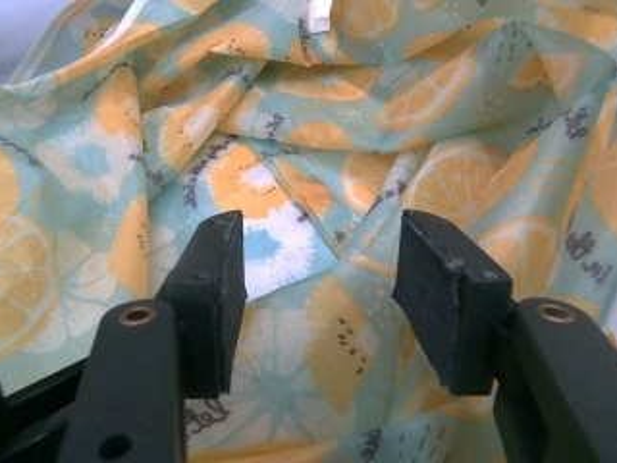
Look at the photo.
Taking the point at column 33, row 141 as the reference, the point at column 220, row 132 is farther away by 1.3 inches.
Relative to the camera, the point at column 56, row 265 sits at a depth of 5.5 inches.
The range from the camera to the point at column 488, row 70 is 5.7 inches.
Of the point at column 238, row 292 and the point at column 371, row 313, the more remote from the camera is the point at column 371, row 313.
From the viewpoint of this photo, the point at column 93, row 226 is 6.2 inches away.
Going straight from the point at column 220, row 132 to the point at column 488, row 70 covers 4.7 inches.
